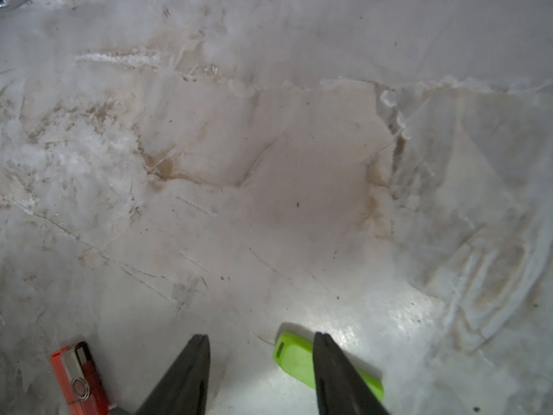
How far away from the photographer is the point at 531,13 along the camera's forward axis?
108 mm

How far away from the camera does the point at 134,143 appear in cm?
15.7

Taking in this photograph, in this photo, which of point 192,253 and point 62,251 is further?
point 62,251

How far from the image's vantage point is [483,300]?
0.121m

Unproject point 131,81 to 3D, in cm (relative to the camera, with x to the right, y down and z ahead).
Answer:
(-9.5, -7.6, 15.3)

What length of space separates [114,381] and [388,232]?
21.9 centimetres

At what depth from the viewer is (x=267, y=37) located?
0.132 m

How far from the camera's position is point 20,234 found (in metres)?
0.189

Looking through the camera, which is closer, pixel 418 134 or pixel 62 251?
pixel 418 134

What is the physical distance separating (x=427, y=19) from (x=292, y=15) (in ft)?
0.207

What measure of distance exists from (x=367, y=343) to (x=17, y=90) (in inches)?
11.61

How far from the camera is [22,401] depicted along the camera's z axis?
207 mm

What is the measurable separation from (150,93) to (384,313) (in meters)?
0.183

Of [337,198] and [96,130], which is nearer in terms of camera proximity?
[337,198]

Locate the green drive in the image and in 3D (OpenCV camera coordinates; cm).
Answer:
[292, 362], at (0.8, 8.1, 13.7)

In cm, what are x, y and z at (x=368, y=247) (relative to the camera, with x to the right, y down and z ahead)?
(4.7, 1.9, 13.0)

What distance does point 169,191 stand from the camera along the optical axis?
0.154 m

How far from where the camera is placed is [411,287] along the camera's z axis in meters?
0.128
